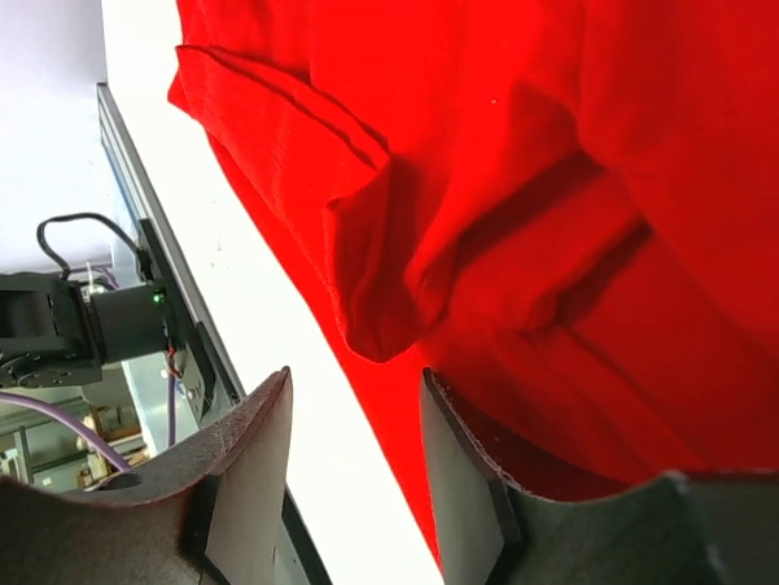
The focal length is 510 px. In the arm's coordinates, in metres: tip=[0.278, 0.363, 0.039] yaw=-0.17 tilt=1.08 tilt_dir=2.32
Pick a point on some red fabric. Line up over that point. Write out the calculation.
Red fabric: at (515, 197)
Spot straight below the gripper: (413, 366)
Gap right in the image: about 0.039 m
Gap up in the image: about 0.054 m
Image right, in the arm's axes = (cos(yaw), sin(yaw)) = (cos(-0.17), sin(-0.17)) = (0.986, -0.169)
Image up, in the arm's axes = (-sin(yaw), cos(yaw)) = (0.169, 0.986)
Move = gap right * image right + gap up * image up = 0.039 * (0.986, -0.169) + 0.054 * (0.169, 0.986) = (0.048, 0.047) m
New position = tip + move = (0.278, 0.363) + (0.048, 0.047) = (0.326, 0.410) m
Distance to move = sqrt(0.048^2 + 0.047^2) = 0.067 m
Lined up before the move (within 0.02 m)? 0.067 >= 0.02, so no
